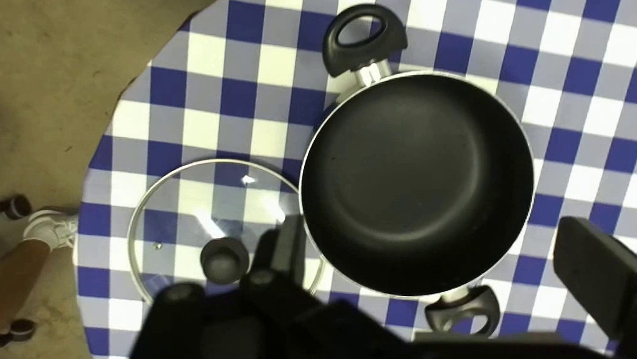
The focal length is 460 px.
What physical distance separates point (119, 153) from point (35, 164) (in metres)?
0.888

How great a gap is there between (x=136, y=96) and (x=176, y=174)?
3.93 inches

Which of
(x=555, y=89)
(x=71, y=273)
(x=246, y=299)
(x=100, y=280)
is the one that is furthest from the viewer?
(x=71, y=273)

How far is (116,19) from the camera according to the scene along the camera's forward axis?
118.1 centimetres

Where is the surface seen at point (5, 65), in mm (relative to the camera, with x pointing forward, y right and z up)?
(1205, -794, 291)

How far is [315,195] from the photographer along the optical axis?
0.528 m

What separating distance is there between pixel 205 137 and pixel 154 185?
0.086m

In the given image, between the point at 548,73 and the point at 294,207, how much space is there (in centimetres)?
34.7

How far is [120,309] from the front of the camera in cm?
60.6

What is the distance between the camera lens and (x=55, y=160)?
127.1 centimetres

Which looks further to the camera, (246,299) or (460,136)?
(460,136)

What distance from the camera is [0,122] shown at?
4.070 feet

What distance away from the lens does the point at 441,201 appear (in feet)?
1.863

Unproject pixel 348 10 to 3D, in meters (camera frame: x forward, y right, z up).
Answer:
(0.413, 0.027, 0.152)

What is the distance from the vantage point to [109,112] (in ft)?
4.072

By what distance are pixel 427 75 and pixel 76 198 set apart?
1.162 m

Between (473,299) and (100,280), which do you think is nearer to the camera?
(473,299)

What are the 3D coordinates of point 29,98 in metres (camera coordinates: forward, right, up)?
(1.227, -0.749, 0.211)

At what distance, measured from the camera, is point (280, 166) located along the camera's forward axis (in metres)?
0.561

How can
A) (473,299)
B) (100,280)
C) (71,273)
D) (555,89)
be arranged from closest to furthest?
(473,299), (555,89), (100,280), (71,273)

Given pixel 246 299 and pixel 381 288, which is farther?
pixel 381 288

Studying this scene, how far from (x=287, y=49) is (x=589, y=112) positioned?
37.5cm

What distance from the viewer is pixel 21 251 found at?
112.9cm
